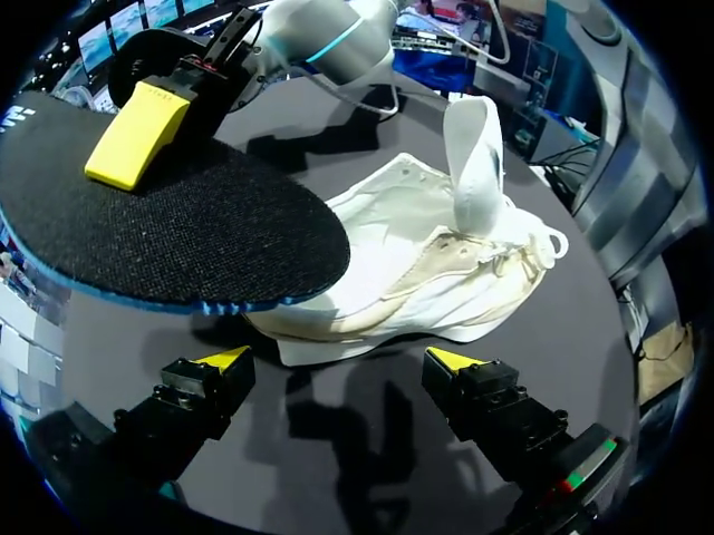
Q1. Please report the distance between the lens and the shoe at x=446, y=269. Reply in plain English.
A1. Roughly 113 mm.

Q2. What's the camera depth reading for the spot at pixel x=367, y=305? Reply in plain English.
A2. About 117 mm from the camera.

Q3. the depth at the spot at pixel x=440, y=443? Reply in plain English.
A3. It's roughly 140 mm from the lens.

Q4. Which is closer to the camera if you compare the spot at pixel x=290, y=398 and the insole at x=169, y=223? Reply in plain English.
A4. I'd say the insole at x=169, y=223.

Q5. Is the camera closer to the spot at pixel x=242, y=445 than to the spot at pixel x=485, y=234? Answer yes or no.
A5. No.

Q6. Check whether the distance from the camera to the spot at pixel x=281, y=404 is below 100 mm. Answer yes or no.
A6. No.

